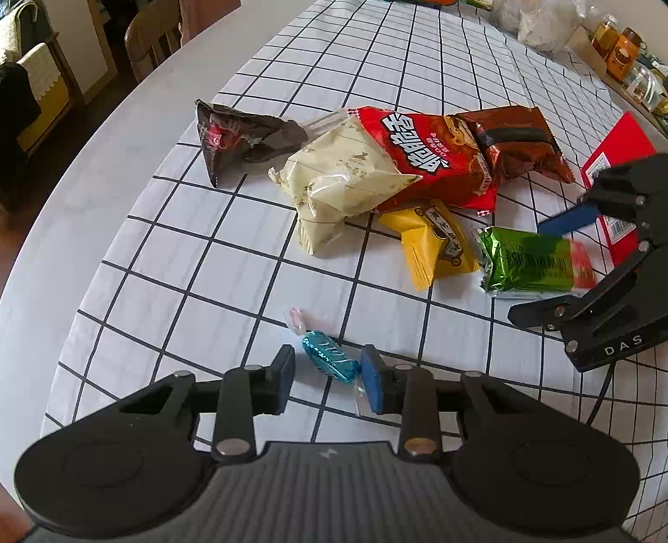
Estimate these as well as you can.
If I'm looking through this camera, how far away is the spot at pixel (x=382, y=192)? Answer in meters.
around 0.18 m
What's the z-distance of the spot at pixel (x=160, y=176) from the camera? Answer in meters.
around 0.21 m
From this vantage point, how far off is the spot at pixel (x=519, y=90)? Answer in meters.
around 0.35 m
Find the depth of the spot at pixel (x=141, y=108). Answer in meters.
around 0.25 m
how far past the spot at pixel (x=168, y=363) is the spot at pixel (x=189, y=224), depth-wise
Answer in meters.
around 0.04 m
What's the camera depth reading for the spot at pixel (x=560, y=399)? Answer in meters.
around 0.17 m
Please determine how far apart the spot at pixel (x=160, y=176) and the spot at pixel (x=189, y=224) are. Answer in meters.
around 0.06 m
